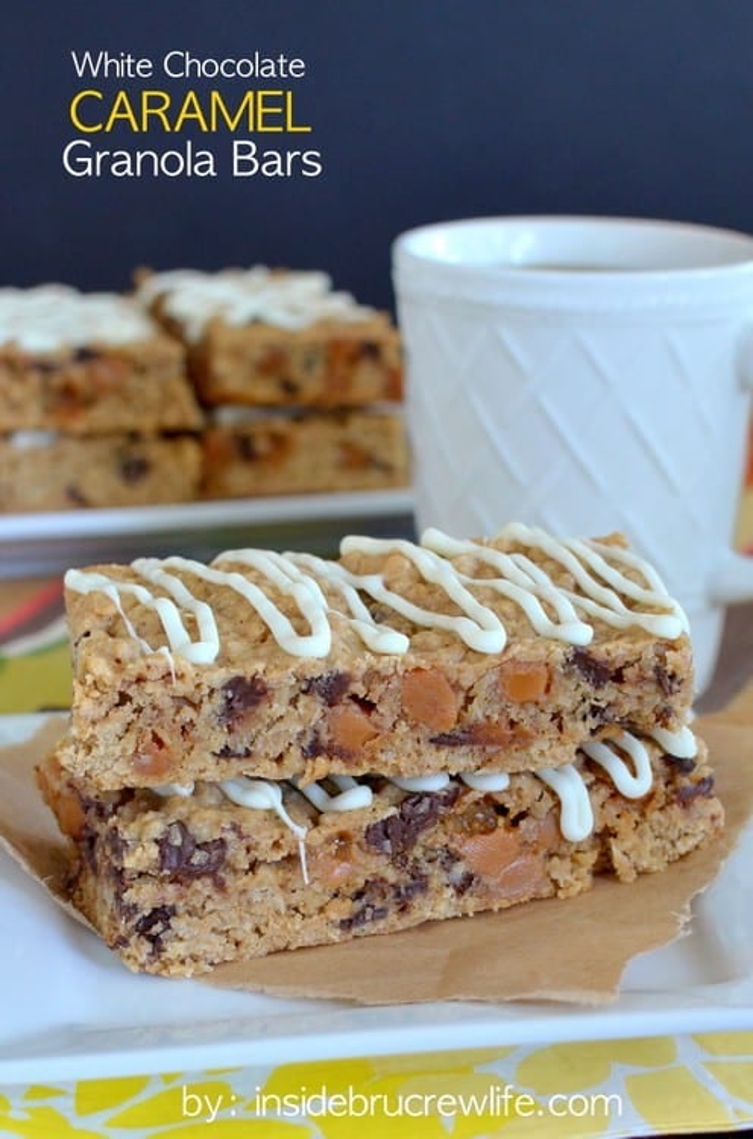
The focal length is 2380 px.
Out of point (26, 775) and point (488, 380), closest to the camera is point (26, 775).
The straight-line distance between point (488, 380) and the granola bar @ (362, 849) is 14 cm.
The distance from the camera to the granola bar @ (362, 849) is 34 cm.
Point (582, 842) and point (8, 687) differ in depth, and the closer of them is point (582, 842).
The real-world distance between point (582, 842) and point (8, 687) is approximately 15 cm.
